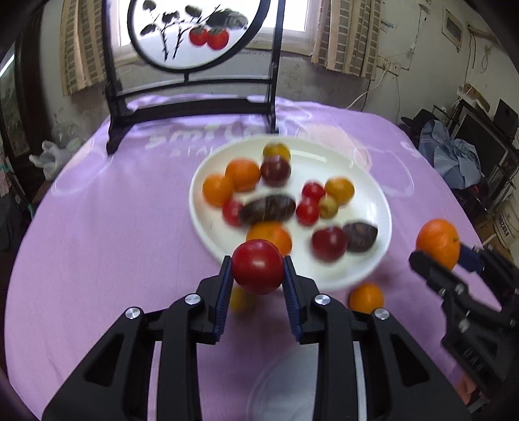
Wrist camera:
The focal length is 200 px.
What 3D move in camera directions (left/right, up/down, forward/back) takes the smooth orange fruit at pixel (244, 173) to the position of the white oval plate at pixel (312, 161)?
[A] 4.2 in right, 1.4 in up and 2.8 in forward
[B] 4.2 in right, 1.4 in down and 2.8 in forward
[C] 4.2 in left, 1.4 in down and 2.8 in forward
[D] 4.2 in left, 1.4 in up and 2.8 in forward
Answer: A
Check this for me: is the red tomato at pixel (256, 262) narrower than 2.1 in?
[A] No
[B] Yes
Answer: B
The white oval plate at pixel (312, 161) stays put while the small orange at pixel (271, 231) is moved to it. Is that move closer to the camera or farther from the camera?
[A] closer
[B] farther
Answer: B
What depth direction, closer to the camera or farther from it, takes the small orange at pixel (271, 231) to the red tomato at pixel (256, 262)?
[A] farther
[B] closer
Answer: B
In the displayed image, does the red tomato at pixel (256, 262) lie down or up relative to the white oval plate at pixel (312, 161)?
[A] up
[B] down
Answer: B
